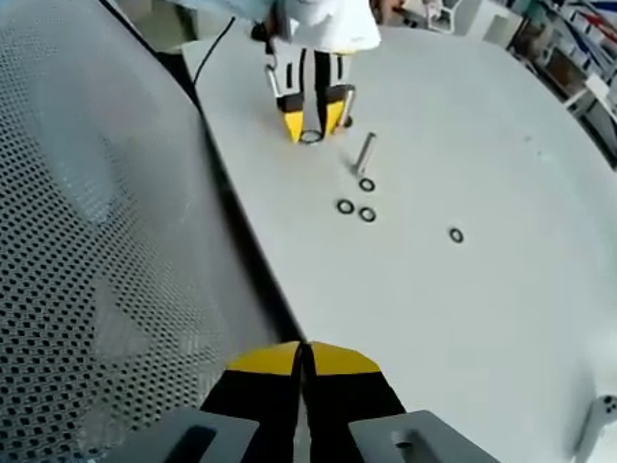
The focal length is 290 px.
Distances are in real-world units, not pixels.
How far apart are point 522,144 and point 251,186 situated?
54.5 cm

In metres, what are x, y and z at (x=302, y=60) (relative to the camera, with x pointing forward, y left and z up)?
(0.242, 0.003, 0.163)

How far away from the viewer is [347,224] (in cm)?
30.0

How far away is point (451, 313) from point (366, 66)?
436 millimetres

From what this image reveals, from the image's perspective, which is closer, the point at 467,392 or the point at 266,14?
the point at 266,14

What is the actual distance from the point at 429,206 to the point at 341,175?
0.376 feet

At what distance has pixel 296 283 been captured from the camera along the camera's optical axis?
26.4 centimetres

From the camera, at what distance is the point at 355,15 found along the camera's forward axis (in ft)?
0.536

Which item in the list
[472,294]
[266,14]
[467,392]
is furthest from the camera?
[472,294]

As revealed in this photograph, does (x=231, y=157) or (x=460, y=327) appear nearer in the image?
(x=460, y=327)

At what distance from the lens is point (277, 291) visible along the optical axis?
261mm

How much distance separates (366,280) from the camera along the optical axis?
27.6 centimetres

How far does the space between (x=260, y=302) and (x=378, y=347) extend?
11.9 centimetres

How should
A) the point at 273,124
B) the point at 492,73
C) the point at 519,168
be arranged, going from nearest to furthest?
the point at 273,124, the point at 519,168, the point at 492,73

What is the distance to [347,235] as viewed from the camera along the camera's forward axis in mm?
294

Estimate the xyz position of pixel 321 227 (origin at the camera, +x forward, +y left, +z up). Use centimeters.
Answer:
(29.4, -1.3, 0.4)

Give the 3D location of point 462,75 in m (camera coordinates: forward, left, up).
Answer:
(0.534, -0.369, 0.355)

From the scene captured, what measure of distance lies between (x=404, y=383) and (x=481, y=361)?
101 millimetres

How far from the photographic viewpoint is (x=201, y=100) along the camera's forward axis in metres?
0.358

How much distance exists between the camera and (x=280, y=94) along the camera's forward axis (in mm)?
262

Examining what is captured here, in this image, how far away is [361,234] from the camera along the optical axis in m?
0.298

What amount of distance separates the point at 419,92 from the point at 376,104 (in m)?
0.122

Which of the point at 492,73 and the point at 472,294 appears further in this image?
the point at 492,73
